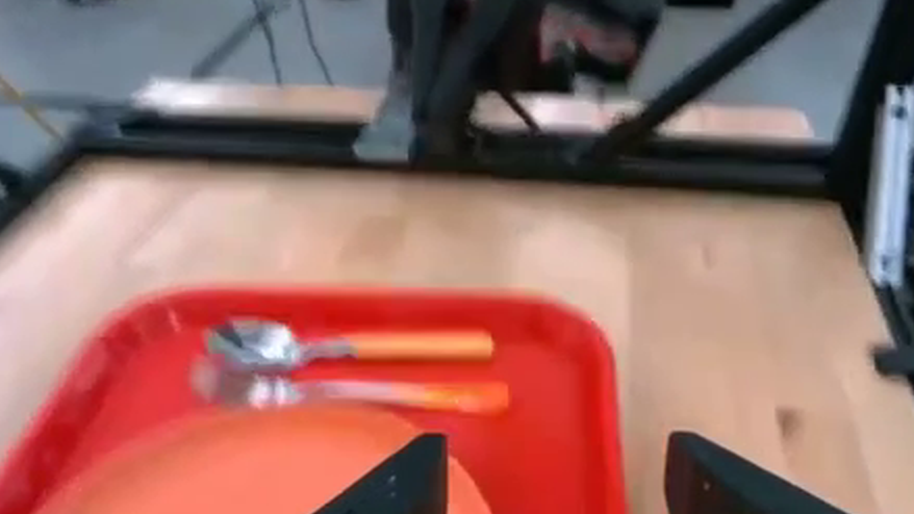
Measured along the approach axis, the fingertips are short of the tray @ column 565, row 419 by 29.5 centimeters.
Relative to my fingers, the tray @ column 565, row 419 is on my right.
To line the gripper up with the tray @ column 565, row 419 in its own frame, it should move 3.2 centimeters right and 13.2 centimeters down.
